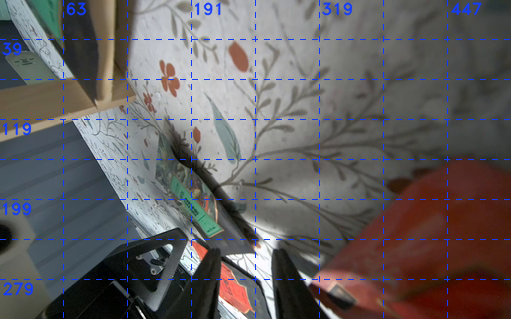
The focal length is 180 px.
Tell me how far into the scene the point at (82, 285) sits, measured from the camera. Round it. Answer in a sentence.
The depth at the point at (82, 285) is 0.15 meters.
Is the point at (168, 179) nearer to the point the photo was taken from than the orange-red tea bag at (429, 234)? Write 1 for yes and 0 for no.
0
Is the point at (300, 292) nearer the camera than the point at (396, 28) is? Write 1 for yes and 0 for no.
0
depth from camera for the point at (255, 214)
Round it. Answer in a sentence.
The point at (255, 214) is at a depth of 0.10 meters.
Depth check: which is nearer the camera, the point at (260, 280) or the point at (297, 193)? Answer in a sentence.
In the depth comparison of the point at (260, 280) and the point at (297, 193), the closer one is the point at (297, 193).
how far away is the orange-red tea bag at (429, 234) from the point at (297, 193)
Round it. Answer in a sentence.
Going straight from the point at (297, 193) to the orange-red tea bag at (429, 234) covers 0.04 meters.
